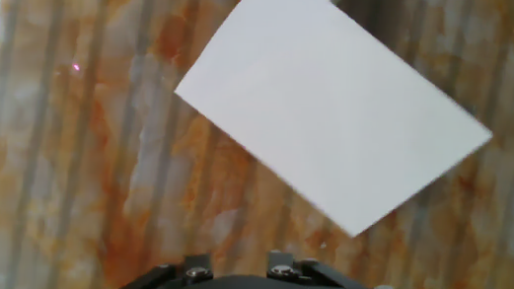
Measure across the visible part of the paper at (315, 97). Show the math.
Real size ≈ 20.5 cm
Edges: (225, 21), (422, 188)
Size in pixels = √((422 − 225)² + (188 − 21)²) = 258 px
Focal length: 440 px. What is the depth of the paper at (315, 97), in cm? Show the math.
Depth = focal length × real size ÷ size in pixels = 440 × 20.5 ÷ 258 = 35.0 cm
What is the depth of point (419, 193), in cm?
40.7
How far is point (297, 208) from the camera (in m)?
0.408
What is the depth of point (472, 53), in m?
0.397
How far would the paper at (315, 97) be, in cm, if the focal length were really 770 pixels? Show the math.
Depth = focal length × real size ÷ size in pixels = 770 × 20.5 ÷ 258 = 61.2 cm
